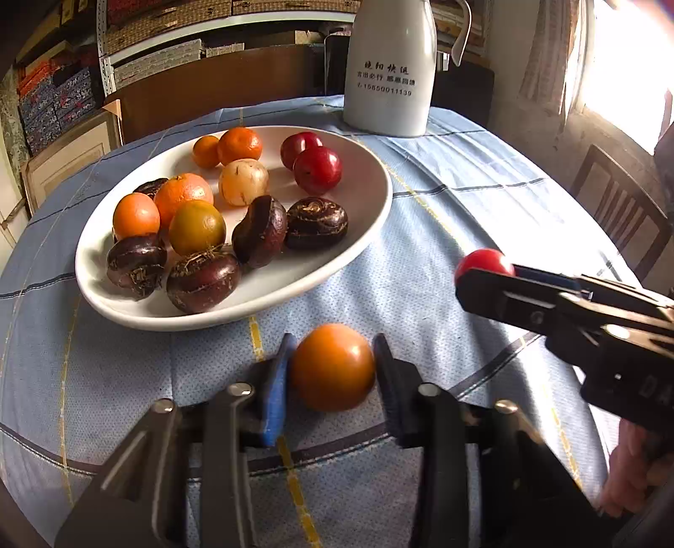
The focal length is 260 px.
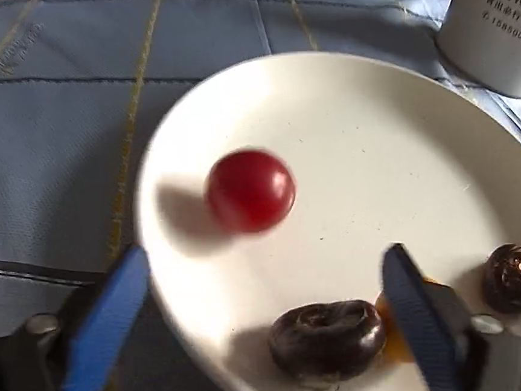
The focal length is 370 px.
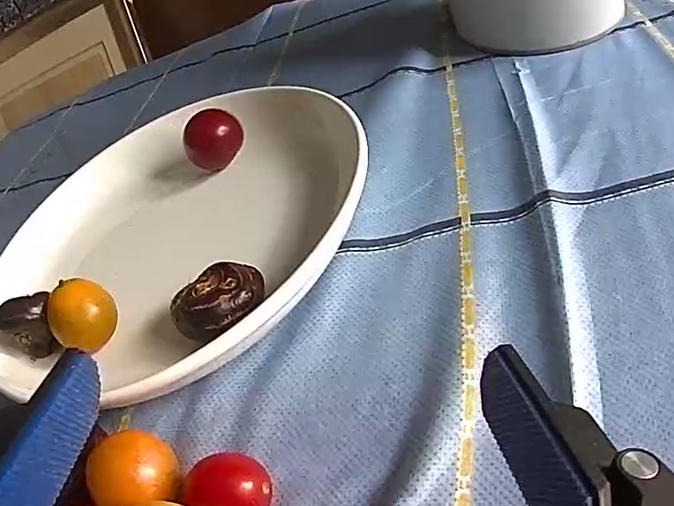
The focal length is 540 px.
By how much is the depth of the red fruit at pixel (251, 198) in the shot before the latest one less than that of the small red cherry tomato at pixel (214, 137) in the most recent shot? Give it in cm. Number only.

19.4

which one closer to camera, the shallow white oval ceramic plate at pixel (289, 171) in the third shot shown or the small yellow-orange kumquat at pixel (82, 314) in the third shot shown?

small yellow-orange kumquat

